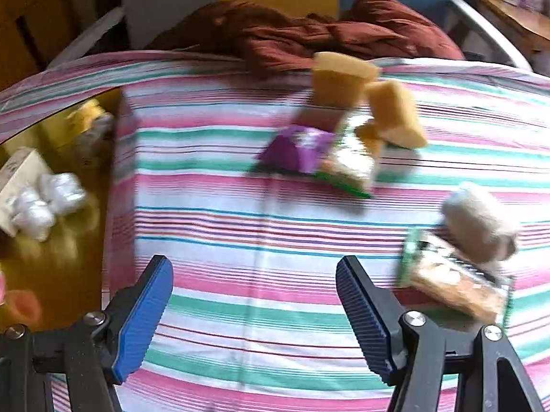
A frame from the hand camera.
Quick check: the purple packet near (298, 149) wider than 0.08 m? No
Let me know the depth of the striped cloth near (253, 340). Estimated at 0.175 m.
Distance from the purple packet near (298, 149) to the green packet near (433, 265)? Straight line: 0.138 m.
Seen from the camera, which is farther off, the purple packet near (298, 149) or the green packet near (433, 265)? The purple packet is the more distant one.
